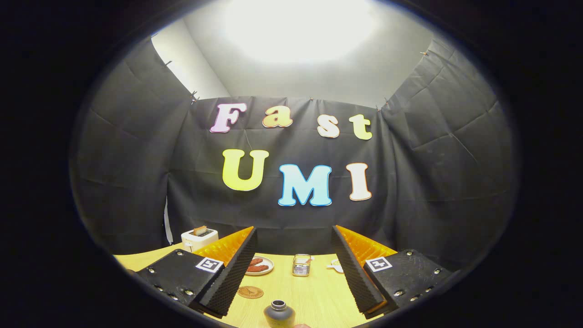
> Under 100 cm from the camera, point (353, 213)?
Yes.
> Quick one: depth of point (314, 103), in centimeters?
113.1 cm.
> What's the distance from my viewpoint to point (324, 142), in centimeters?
100.4 cm.
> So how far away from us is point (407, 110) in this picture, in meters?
0.761 m.
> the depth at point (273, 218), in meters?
0.844 m.
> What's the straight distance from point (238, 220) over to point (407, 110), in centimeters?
144.5 cm.
